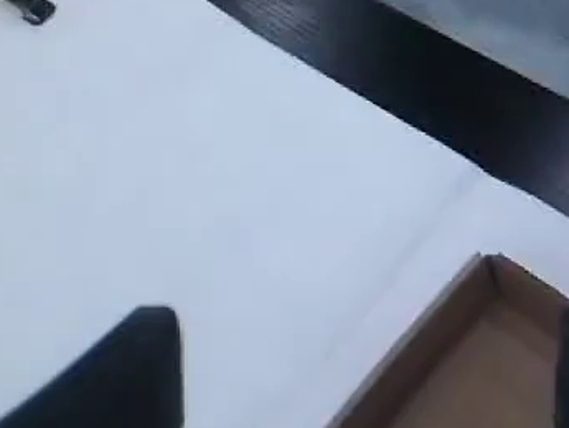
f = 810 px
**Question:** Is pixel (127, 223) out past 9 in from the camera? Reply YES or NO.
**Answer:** YES

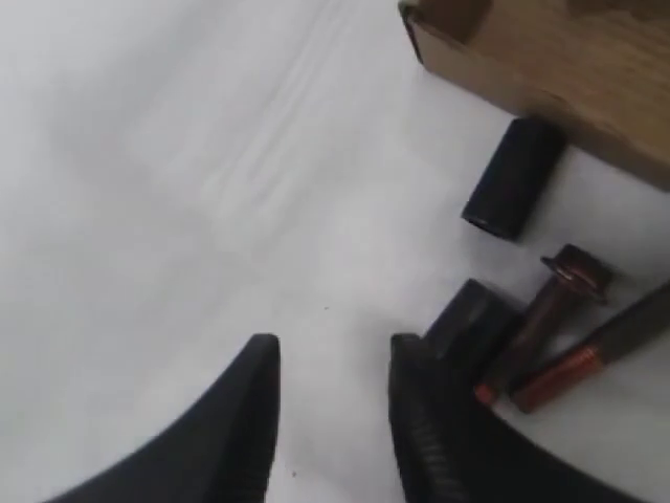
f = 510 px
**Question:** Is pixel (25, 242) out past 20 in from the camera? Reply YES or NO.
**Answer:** NO

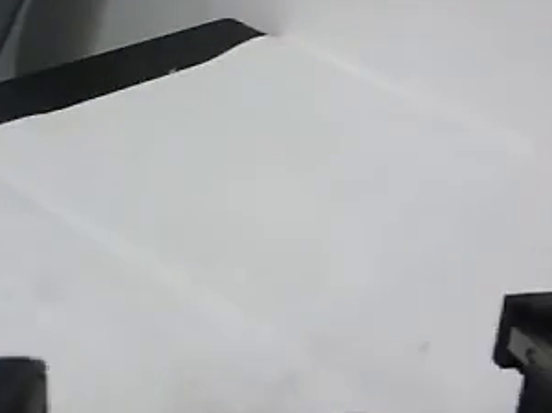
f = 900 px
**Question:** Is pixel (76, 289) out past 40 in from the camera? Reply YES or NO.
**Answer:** NO

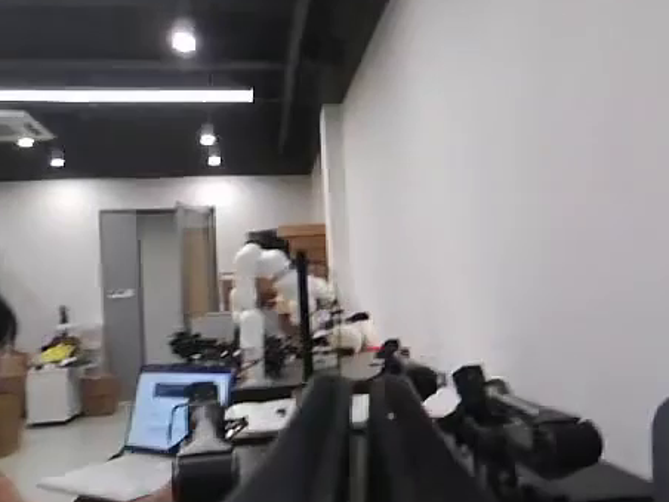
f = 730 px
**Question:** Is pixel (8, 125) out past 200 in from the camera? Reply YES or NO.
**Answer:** YES

